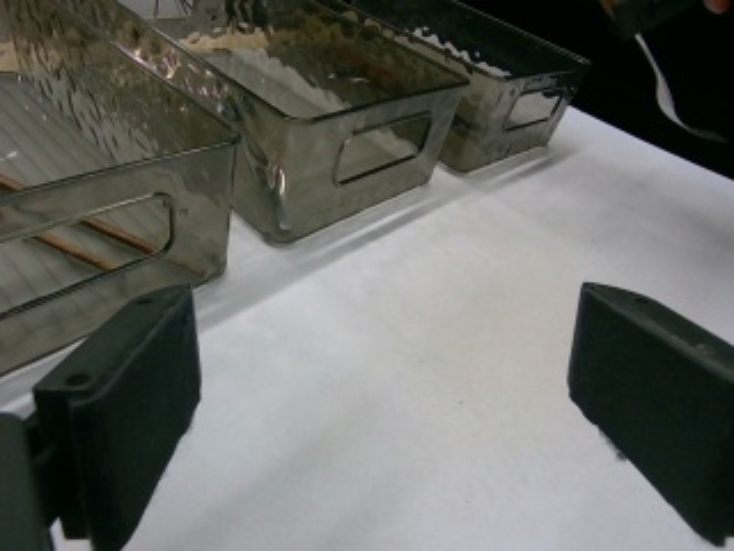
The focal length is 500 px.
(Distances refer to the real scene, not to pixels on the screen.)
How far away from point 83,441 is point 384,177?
0.27 metres

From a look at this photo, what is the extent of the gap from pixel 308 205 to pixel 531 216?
179 mm

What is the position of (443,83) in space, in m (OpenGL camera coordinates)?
(0.051, 0.127, -0.332)

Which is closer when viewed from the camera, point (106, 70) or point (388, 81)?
point (106, 70)

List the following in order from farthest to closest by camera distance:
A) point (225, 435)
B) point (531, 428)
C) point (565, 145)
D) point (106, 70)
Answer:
point (565, 145), point (106, 70), point (531, 428), point (225, 435)

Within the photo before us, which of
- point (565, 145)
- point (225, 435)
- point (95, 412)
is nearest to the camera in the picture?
point (95, 412)

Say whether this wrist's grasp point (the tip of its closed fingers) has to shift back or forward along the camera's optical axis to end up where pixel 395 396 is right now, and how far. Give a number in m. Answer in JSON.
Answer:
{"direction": "forward", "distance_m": 0.105}

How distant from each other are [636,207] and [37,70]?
1.500ft

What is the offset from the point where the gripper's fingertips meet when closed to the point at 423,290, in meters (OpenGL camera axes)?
(0.026, -0.001, -0.162)

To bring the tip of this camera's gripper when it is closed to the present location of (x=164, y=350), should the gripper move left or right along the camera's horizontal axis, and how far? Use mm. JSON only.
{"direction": "left", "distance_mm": 38}

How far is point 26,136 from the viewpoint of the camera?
11.54 inches

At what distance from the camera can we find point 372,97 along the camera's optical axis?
377 mm

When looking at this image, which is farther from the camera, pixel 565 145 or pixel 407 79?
pixel 565 145

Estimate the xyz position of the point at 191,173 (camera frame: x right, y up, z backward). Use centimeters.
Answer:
(-6.8, 4.0, -19.1)

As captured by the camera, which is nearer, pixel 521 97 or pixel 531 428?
pixel 531 428

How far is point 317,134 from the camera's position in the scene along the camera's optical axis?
236mm

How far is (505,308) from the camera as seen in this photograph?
0.923 feet

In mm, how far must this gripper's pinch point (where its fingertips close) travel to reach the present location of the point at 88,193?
114

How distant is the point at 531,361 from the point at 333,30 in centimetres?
28.9

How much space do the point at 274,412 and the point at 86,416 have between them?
14.3 cm

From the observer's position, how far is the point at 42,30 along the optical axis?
0.951ft

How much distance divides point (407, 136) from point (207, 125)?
158mm

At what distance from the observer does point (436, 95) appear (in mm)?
296

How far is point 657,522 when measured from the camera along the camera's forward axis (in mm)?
202

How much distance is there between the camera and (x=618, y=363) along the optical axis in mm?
87

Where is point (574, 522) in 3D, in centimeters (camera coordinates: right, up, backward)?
(8.0, -9.5, -19.3)

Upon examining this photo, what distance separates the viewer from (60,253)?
23.0 centimetres
